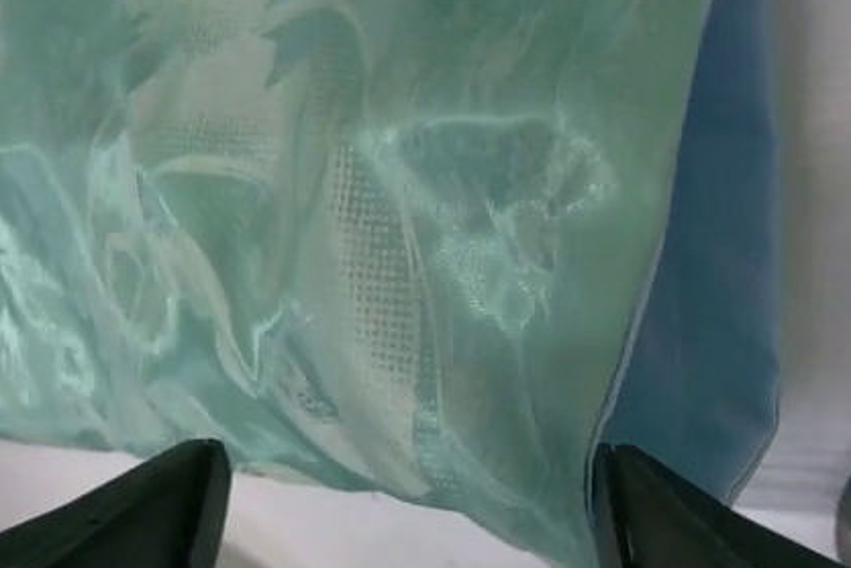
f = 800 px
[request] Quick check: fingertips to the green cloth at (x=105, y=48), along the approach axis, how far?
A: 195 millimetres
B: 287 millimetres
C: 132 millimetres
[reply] A
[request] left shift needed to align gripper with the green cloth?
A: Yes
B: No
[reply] A
